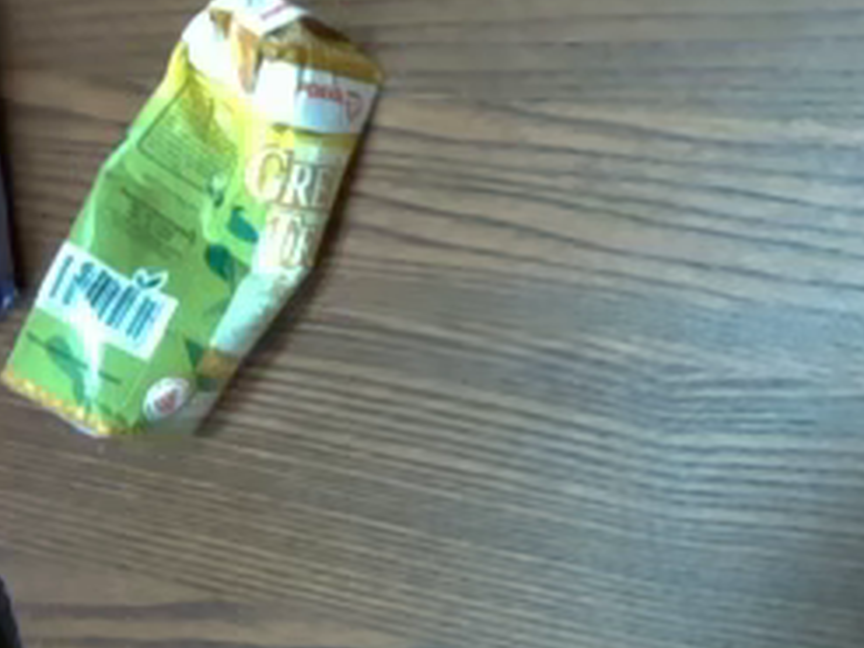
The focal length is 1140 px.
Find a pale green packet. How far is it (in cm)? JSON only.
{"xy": [190, 253], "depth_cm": 33.1}
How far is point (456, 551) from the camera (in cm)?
33.7
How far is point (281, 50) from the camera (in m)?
0.323
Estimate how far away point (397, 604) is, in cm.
33.9
